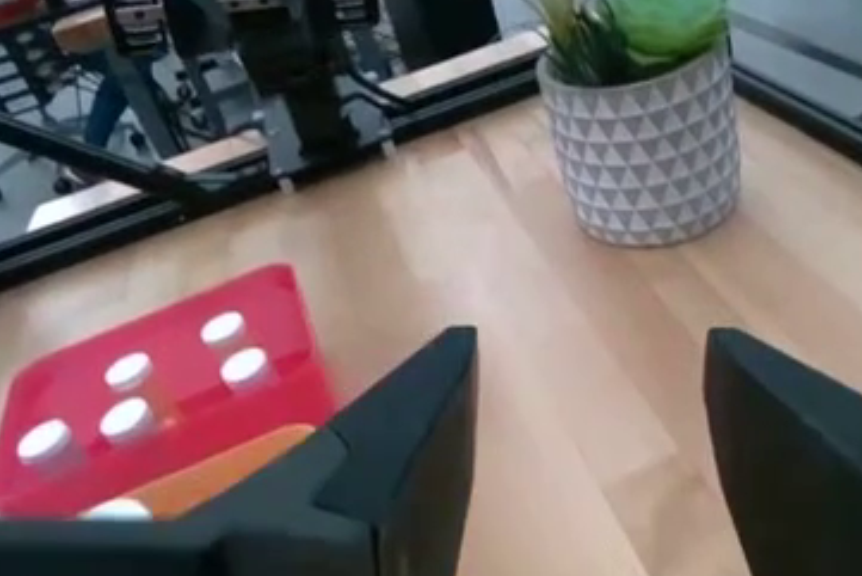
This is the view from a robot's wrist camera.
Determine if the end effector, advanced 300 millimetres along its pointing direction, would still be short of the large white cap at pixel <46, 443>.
no

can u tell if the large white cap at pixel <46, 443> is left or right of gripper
left

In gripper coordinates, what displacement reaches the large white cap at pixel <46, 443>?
left by 268 millimetres, down by 197 millimetres and forward by 259 millimetres

